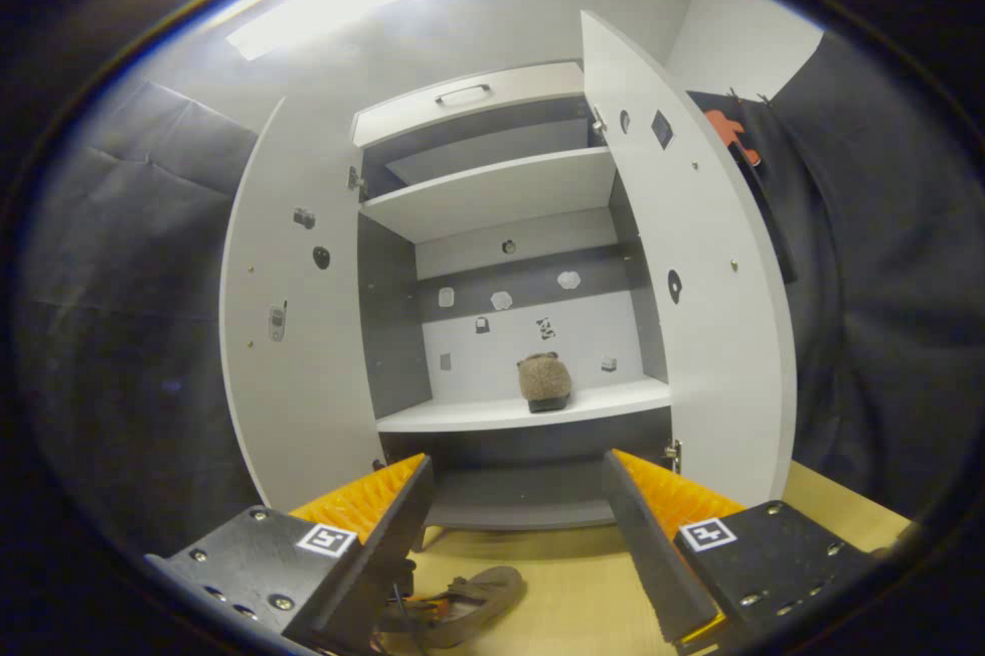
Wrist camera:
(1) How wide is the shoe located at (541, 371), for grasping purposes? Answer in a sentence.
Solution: Edge to edge, the shoe located at (541, 371) spans 0.073 metres.
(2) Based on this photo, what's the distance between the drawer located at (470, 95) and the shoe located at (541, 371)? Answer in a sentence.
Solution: distance from the drawer located at (470, 95) to the shoe located at (541, 371) is roughly 0.626 metres
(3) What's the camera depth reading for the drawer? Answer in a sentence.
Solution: The drawer has a depth from the camera of 0.498 metres.
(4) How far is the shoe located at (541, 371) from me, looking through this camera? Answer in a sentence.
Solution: The distance from the camera to the shoe located at (541, 371) comes out to 0.439 metres.
